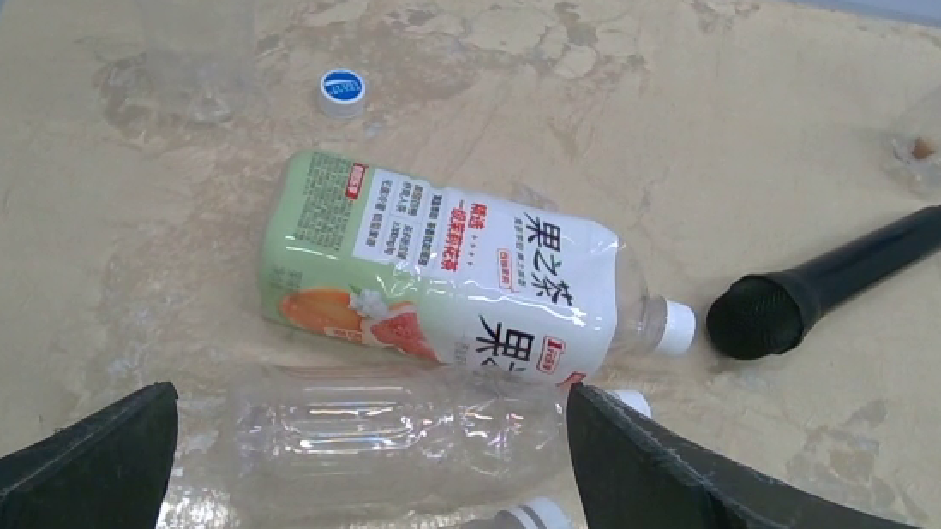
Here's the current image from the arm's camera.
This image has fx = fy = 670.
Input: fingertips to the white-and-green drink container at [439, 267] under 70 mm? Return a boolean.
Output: False
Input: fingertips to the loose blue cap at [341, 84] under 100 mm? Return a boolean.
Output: False
